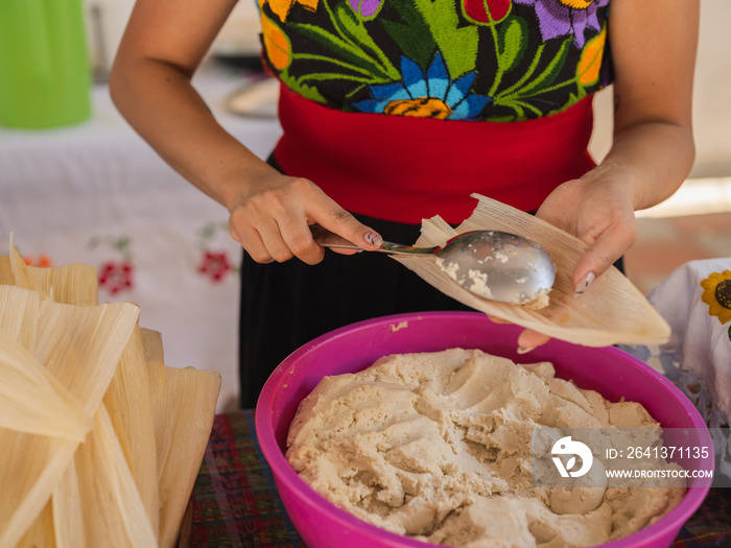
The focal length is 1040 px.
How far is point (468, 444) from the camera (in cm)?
79.3
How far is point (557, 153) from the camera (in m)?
0.984
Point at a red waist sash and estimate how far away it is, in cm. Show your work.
Pixel: (431, 158)
Opposite edges: (275, 155), (594, 164)
Size in the image = sqrt((594 - 275)**2 + (164 - 155)**2) = 319 px
True size ~ 30.0 cm
Distance = focal length * true size / size in the image = 1040 * 30.0 / 319 = 97.8 cm
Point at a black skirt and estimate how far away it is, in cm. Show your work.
Pixel: (324, 300)
Opposite edges: (239, 334), (621, 262)
Size in the image = sqrt((621 - 239)**2 + (334 - 262)**2) = 389 px
True size ~ 39.7 cm
Distance = focal length * true size / size in the image = 1040 * 39.7 / 389 = 106.1 cm
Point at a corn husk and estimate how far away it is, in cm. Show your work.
Pixel: (564, 309)
Opposite edges: (422, 228), (668, 336)
Size in the image = sqrt((668 - 422)**2 + (336 - 228)**2) = 269 px
True size ~ 20.6 cm
Distance = focal length * true size / size in the image = 1040 * 20.6 / 269 = 79.6 cm
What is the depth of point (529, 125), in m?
0.954
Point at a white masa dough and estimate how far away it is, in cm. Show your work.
Pixel: (465, 452)
Opposite edges: (292, 421), (681, 490)
Size in the image = sqrt((681 - 292)**2 + (490 - 421)**2) = 395 px
True size ~ 29.1 cm
Distance = focal length * true size / size in the image = 1040 * 29.1 / 395 = 76.6 cm
